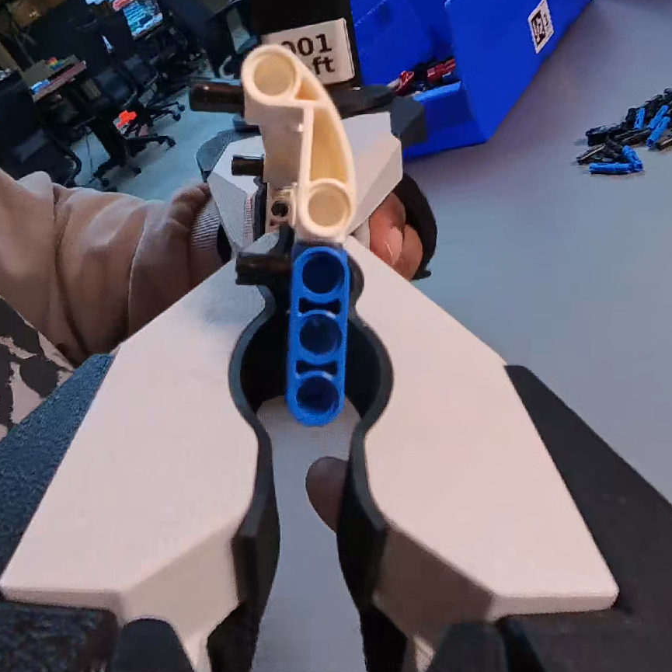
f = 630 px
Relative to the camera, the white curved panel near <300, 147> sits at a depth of 0.114m.
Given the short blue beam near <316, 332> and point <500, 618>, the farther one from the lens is the short blue beam near <316, 332>.
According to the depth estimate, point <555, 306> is 0.284m from the camera.
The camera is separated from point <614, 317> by 0.262m.
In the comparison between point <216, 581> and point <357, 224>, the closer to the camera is point <216, 581>.
